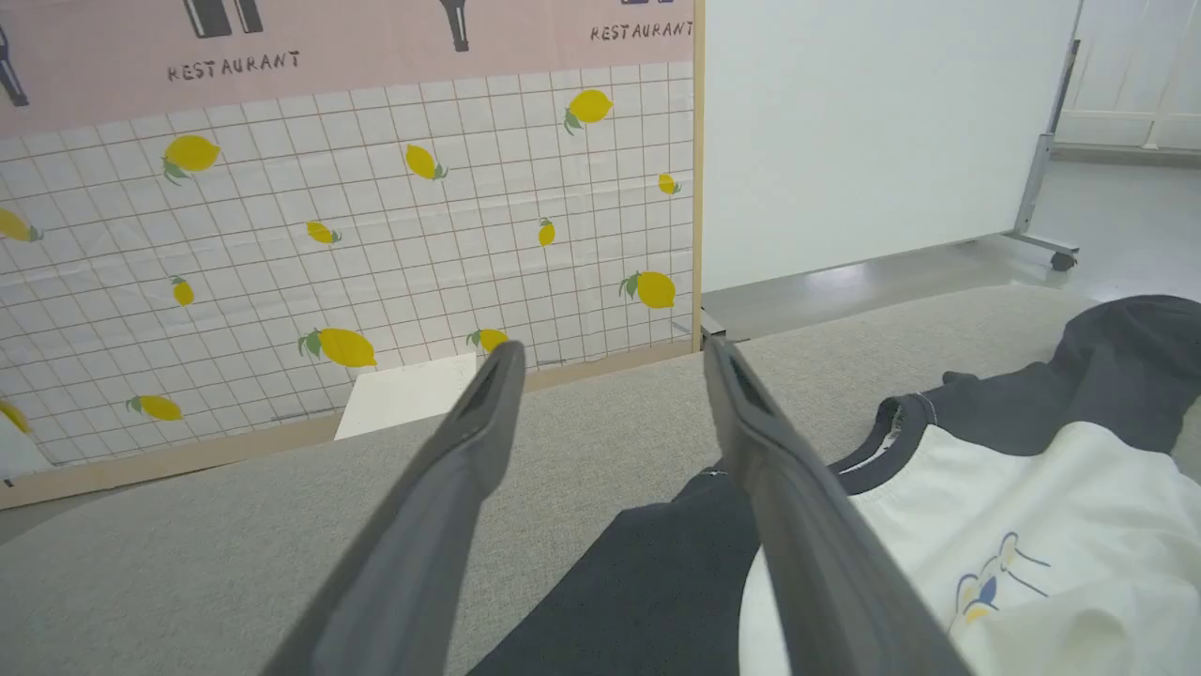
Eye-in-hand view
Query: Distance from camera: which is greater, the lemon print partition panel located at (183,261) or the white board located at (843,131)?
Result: the white board
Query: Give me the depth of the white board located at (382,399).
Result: 805 mm
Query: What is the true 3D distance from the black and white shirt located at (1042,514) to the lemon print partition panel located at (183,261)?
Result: 1034 mm
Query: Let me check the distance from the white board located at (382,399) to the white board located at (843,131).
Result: 1158 mm
